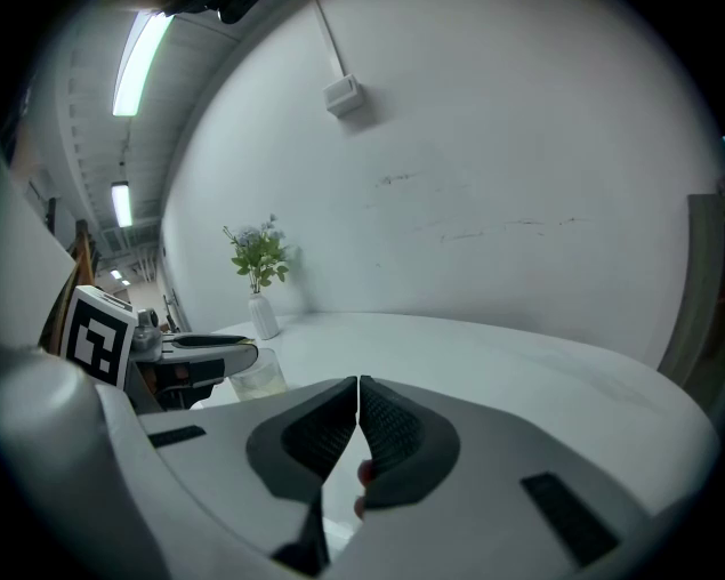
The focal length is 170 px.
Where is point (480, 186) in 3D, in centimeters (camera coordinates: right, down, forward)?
(22.8, -20.1, 26.7)

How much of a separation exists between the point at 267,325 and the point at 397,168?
1.594 ft

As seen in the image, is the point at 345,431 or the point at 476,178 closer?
the point at 345,431

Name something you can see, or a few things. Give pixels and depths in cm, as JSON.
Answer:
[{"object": "bottle", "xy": [256, 377], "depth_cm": 15.2}]

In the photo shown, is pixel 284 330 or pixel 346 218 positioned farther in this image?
pixel 284 330

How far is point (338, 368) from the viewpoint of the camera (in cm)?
26.2

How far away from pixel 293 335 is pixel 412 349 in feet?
0.96

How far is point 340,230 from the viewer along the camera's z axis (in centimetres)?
42.7

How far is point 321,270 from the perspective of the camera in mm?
491

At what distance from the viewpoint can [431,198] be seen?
31.6 cm

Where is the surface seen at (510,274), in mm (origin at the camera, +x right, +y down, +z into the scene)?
(301, -32, 286)

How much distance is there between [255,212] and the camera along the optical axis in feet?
1.83

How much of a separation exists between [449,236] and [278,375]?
1.230 feet

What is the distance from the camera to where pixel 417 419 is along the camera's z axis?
0.06m

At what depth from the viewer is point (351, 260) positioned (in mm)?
441

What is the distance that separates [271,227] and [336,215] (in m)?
0.18

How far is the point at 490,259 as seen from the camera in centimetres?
29.9

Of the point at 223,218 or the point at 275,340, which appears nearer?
the point at 275,340
